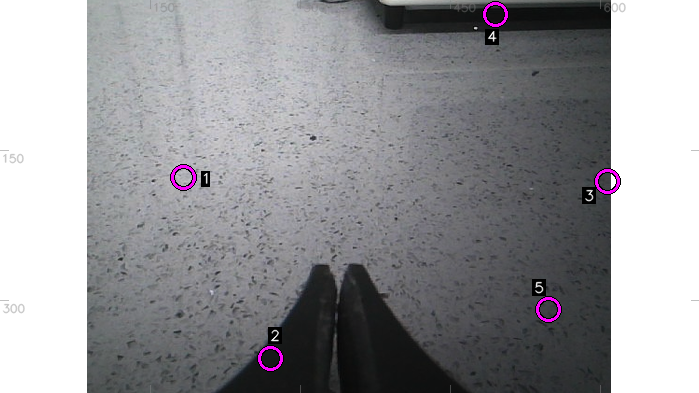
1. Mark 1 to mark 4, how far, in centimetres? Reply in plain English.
It's about 33.8 cm.
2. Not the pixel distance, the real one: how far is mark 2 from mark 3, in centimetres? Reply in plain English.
The distance is about 21.2 cm.
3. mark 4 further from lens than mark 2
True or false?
true
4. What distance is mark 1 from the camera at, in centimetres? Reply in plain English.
The depth is 22.6 cm.
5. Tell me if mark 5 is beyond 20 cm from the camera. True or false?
false
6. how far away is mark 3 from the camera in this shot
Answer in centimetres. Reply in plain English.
About 23.0 cm.
